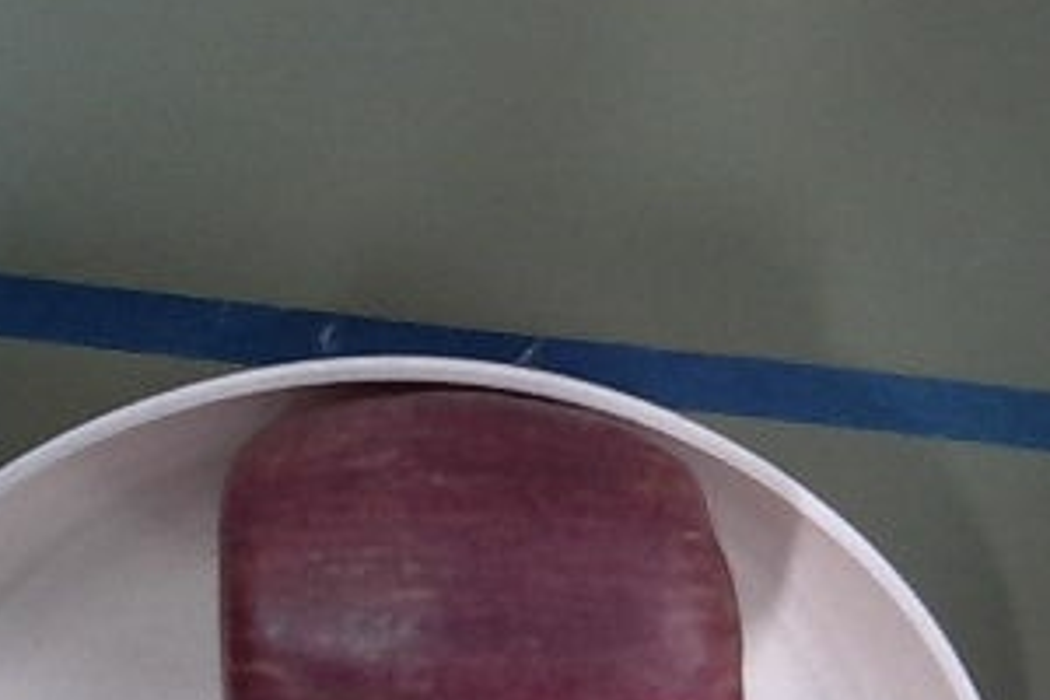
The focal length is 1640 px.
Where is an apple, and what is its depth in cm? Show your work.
Pixel: (481, 614)
Edge pixels: (225, 691), (739, 669)
Size in the image = √((739 − 225)² + (691 − 669)²) = 514 px
Real size ≈ 6.1 cm
Distance from the camera = focal length × real size / size in the image = 1640 × 6.1 / 514 = 19.5 cm
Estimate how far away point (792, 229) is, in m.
0.252
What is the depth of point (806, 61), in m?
0.245
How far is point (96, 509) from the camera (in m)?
0.243
